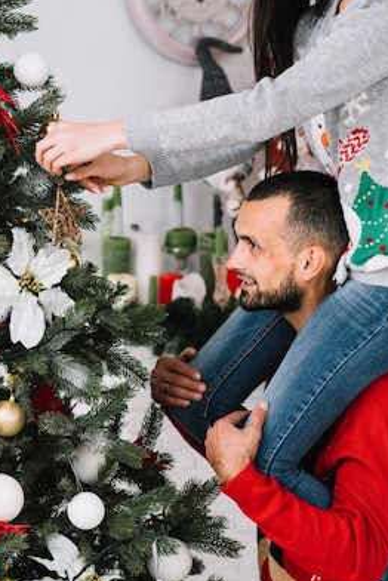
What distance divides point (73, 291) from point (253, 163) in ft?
5.58

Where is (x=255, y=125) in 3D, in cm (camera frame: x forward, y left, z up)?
(166, -9, 24)

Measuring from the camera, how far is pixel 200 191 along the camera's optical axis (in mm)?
3255

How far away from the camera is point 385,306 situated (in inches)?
69.6

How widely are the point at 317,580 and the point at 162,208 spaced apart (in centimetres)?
153

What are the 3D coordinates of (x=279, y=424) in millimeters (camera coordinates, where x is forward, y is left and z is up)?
(1769, -131, -206)

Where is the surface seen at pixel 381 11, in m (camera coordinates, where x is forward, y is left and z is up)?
(1.70, -0.28, 0.41)

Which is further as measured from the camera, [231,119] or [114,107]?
[114,107]

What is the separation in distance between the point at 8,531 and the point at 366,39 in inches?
33.7

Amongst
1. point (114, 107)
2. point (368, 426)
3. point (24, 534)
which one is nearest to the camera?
point (24, 534)

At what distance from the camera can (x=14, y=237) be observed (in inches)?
61.8

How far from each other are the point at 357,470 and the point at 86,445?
0.45 m

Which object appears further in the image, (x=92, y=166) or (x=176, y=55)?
(x=176, y=55)

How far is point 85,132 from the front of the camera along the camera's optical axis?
157cm

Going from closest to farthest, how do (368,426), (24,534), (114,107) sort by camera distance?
(24,534) < (368,426) < (114,107)

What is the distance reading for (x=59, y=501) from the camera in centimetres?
163

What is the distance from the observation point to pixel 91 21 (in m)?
3.04

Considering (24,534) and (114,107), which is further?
(114,107)

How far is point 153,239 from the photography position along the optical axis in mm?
3021

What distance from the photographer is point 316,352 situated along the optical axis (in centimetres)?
177

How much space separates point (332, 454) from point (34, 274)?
1.94 feet

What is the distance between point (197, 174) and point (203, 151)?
0.04 meters

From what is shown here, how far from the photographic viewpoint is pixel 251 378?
6.65 feet
